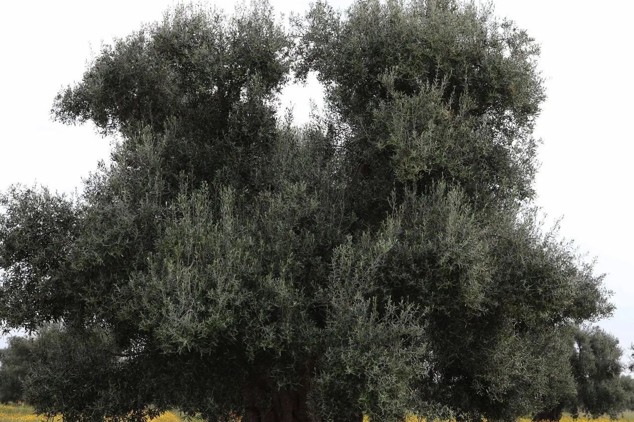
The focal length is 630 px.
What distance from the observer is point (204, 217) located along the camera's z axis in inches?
512

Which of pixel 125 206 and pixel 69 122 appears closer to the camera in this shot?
pixel 125 206

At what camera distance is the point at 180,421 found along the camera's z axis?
3847 cm

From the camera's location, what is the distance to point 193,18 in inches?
623

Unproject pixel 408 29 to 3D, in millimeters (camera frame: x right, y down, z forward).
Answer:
(2111, -4198, 14931)

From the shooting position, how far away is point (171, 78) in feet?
52.0

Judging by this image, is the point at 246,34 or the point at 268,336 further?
the point at 246,34

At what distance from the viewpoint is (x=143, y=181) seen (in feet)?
46.4

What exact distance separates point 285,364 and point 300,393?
3.11 m

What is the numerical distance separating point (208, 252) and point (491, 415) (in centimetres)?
1064

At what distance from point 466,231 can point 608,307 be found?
7869 mm

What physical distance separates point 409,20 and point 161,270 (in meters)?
8.15

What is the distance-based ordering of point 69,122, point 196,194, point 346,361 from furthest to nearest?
point 69,122
point 196,194
point 346,361

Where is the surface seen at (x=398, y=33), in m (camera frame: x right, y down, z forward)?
(1.90, -4.15, 15.07)

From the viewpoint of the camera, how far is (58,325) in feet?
68.9

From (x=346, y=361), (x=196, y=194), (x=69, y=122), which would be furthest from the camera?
(x=69, y=122)

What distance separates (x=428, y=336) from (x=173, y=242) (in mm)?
6541

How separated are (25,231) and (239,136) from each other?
5.47 metres

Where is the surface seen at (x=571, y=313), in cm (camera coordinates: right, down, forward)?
(665, 268, 1648)

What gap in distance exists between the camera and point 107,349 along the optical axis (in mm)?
15560

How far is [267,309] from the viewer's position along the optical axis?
39.8 ft

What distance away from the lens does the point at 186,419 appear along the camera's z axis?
58.5 ft
